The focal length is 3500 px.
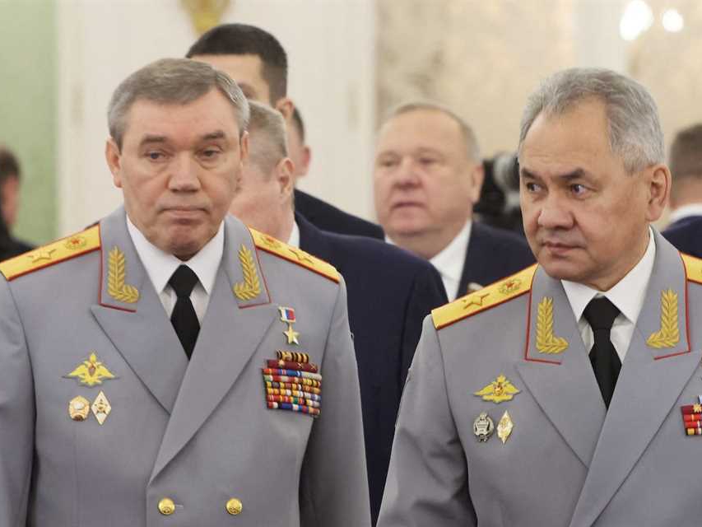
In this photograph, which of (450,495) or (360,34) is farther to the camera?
(360,34)

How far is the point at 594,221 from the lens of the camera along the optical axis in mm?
5257

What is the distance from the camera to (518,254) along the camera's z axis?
9.61 m

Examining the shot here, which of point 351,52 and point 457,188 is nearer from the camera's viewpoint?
point 457,188

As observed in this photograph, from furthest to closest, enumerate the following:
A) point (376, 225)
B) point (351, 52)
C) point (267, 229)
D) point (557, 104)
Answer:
1. point (351, 52)
2. point (376, 225)
3. point (267, 229)
4. point (557, 104)

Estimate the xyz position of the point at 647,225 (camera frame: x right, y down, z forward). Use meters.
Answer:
(0.47, -0.06, 5.49)

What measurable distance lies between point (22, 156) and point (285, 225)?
11320 mm

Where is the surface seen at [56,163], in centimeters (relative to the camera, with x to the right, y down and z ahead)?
(-156, -53, 1859)

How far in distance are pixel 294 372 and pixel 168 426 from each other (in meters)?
0.32

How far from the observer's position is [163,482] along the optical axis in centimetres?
537

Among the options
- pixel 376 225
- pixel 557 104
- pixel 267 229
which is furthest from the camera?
pixel 376 225

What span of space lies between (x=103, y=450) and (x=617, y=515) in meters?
0.82

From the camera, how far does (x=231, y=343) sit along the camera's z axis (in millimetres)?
5609

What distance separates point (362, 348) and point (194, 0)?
9994 millimetres

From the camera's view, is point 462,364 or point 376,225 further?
point 376,225

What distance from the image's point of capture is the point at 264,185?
7253mm

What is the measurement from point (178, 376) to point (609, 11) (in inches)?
482

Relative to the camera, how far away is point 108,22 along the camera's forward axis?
17.3 metres

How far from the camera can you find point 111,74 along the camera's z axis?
57.1 ft

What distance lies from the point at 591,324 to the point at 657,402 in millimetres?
239

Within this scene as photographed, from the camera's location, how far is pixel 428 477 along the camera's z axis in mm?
5331

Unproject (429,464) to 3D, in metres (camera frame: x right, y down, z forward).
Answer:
(0.12, 0.31, 5.33)

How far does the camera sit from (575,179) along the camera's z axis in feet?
17.3
